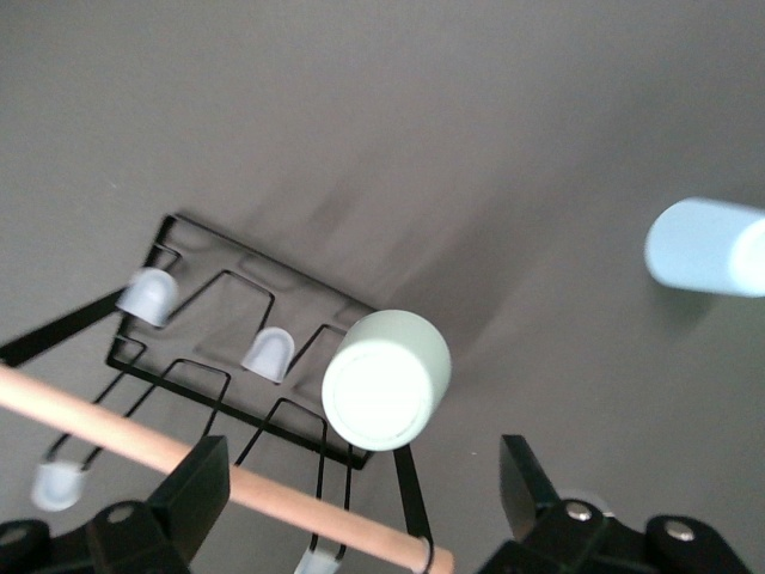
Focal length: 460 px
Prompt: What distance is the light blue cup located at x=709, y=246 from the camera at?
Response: roughly 33.8cm

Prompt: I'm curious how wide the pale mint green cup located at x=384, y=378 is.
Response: roughly 5.8cm

